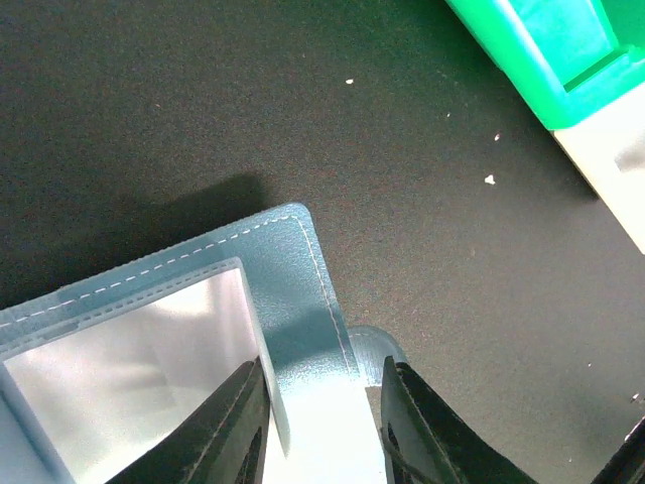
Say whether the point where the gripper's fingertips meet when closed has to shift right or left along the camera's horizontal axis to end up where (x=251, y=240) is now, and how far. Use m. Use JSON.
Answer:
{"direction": "left", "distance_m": 0.018}

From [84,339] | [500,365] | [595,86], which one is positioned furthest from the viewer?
[500,365]

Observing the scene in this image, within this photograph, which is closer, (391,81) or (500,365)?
(391,81)

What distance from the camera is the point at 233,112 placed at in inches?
4.07

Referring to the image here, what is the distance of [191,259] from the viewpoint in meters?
0.092

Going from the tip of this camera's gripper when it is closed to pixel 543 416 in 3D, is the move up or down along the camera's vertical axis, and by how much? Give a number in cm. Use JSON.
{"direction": "down", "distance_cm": 6.3}

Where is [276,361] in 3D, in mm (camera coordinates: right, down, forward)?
(-12, 29, 100)

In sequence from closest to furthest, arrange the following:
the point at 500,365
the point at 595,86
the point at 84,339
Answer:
the point at 84,339
the point at 595,86
the point at 500,365

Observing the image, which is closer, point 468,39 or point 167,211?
point 167,211

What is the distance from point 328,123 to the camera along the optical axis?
120mm

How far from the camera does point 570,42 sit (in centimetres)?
12.0

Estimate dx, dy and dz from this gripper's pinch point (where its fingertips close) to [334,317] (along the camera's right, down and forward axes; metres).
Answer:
(0.002, -0.014, 0.010)

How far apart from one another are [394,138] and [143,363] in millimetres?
102

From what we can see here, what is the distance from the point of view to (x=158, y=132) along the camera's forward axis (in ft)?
0.309

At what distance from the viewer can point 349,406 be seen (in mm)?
109

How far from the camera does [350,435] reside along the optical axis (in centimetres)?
11.0

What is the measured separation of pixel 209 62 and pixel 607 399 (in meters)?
0.317

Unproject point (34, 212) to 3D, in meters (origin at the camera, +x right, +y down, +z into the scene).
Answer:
(-0.061, -0.007, 0.083)

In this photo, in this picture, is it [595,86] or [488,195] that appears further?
[488,195]

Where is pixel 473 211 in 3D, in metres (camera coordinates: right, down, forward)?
(0.062, -0.014, 0.163)

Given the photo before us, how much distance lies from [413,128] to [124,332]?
4.34 inches

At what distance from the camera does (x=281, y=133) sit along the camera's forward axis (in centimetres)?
11.2

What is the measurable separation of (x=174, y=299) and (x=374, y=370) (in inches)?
2.39

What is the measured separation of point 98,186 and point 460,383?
15.7cm

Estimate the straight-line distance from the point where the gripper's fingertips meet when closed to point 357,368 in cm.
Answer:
1.7

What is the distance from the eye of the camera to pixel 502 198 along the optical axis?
0.173 metres

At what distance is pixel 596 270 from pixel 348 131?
19.7cm
